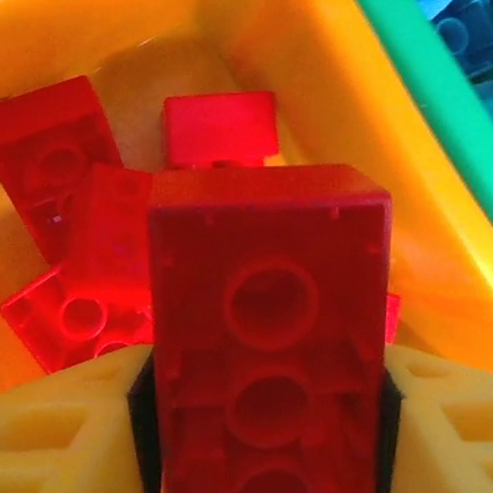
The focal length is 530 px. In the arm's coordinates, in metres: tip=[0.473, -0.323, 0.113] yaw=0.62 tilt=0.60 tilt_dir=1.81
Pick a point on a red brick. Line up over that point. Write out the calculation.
Red brick: at (270, 318)
Where the gripper would land: (264, 368)
Offset right in the picture: about -0.004 m
Offset up in the picture: about 0.013 m
Picture right, in the arm's axes = (cos(yaw), sin(yaw)) = (cos(0.62), sin(0.62)) = (0.814, 0.581)
Picture up, in the arm's axes = (-sin(yaw), cos(yaw)) = (-0.581, 0.814)
Move = offset right * picture right + offset up * picture up = -0.004 * (0.814, 0.581) + 0.013 * (-0.581, 0.814) = (-0.011, 0.008) m
Target = tip + move = (0.473, -0.323) + (-0.011, 0.008) = (0.462, -0.315) m
Length of the move = sqrt((-0.011)^2 + 0.008^2) = 0.014 m
Lined up before the move (within 0.02 m)? 0.014 < 0.02, so yes
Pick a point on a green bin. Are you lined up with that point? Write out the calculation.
Green bin: at (450, 104)
Where the gripper would land: (264, 368)
Offset right in the picture: about 0.045 m
Offset up in the picture: about 0.051 m
Picture right, in the arm's axes = (cos(yaw), sin(yaw)) = (cos(0.62), sin(0.62)) = (0.814, 0.581)
Picture up, in the arm's axes = (-sin(yaw), cos(yaw)) = (-0.581, 0.814)
Move = offset right * picture right + offset up * picture up = 0.045 * (0.814, 0.581) + 0.051 * (-0.581, 0.814) = (0.007, 0.068) m
Target = tip + move = (0.473, -0.323) + (0.007, 0.068) = (0.480, -0.255) m
Length of the move = sqrt(0.007^2 + 0.068^2) = 0.068 m
Lined up (within 0.02 m)? 0.068 >= 0.02, so no
